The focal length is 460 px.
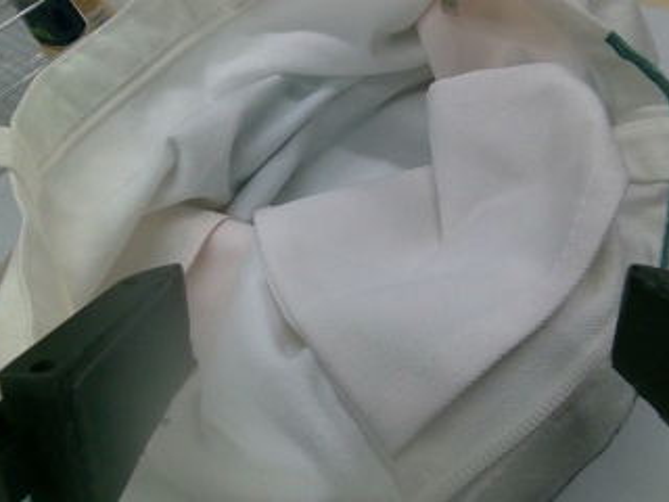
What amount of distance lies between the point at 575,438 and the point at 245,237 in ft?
0.45

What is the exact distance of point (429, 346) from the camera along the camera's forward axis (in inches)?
4.36

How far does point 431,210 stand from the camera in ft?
0.62

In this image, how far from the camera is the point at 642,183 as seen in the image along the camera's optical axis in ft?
0.51

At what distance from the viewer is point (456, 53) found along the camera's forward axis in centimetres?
21.1

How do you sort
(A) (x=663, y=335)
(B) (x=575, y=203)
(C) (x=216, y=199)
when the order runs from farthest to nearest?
(C) (x=216, y=199) → (B) (x=575, y=203) → (A) (x=663, y=335)

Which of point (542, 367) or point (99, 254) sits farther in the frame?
point (99, 254)

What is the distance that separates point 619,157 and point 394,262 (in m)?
0.08

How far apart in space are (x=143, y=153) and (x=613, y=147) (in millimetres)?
203

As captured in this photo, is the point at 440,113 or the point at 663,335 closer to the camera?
the point at 663,335

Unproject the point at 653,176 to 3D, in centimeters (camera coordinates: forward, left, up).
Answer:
(15.4, -11.3, 2.6)

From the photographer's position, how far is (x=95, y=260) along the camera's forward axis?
0.18 m

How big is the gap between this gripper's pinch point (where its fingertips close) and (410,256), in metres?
0.06

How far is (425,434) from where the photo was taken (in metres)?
0.10

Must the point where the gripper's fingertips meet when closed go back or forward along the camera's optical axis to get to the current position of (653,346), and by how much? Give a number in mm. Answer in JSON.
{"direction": "back", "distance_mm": 35}

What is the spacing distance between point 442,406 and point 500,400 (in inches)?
0.58

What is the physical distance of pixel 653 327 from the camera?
7.6cm

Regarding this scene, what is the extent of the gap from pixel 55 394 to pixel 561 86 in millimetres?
165

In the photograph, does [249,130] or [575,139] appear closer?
[575,139]

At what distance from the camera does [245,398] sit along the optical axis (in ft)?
0.42

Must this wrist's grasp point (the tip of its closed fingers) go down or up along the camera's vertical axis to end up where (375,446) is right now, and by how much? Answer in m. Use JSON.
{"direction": "down", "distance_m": 0.039}

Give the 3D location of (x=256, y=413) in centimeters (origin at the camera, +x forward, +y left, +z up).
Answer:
(12.5, 2.1, -4.4)

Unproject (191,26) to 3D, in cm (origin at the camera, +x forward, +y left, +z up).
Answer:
(24.4, 7.6, 11.9)

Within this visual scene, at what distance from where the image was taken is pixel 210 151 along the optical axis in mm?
204

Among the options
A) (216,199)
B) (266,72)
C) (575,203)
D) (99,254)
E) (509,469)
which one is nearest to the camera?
(509,469)

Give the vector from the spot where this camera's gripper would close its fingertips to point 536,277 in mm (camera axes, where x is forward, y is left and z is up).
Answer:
(10, -40, -1)

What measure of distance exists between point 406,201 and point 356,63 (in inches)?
3.46
